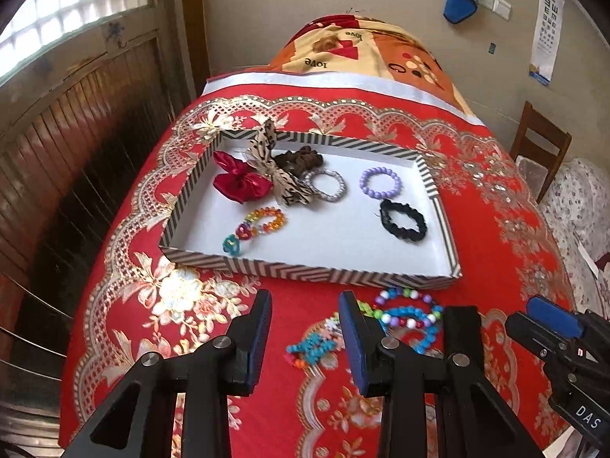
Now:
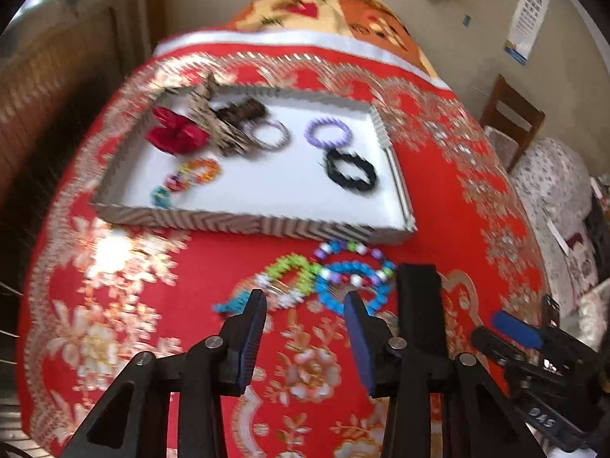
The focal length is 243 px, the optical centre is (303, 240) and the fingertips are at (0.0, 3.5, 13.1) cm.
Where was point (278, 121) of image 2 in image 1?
[335, 171]
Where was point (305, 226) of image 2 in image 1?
[369, 277]
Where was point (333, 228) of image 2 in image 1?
[392, 278]
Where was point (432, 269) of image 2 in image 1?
[473, 310]
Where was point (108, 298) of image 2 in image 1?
[178, 335]
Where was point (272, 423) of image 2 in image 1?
[332, 447]
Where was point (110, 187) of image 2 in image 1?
[175, 229]
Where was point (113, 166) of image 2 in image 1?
[178, 208]
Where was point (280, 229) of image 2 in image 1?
[347, 279]
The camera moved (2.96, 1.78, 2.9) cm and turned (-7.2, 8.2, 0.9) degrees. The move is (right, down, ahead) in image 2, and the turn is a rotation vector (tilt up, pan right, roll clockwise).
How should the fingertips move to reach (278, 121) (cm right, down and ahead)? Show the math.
In image 1: (335, 171)
Lens distortion: too large to triangulate
Estimated depth ~ 29.7 cm
Right of the camera ~ -3.4 cm
Down from the camera ~ -15.9 cm
From the fingertips = (right, down, depth) - fingertips = (-3.4, -15.9, 29.7) - (0.0, 3.5, 13.1) = (-3.4, -19.4, 16.6) cm
Between the fingers? no
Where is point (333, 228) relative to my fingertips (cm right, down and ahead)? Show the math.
In image 1: (392, 278)
Lens distortion: too large to triangulate
Estimated depth ~ 21.2 cm
Right of the camera = (x - centre x) * depth / focal length = (333 - 303) * 21.2 / 243 = 2.6 cm
Down from the camera = (y - centre y) * depth / focal length = (228 - 240) * 21.2 / 243 = -1.0 cm
From the fingertips = (right, down, depth) - fingertips = (2.6, -1.0, 21.2) - (0.0, 3.5, 13.1) = (2.6, -4.5, 8.1) cm
Between the fingers? no
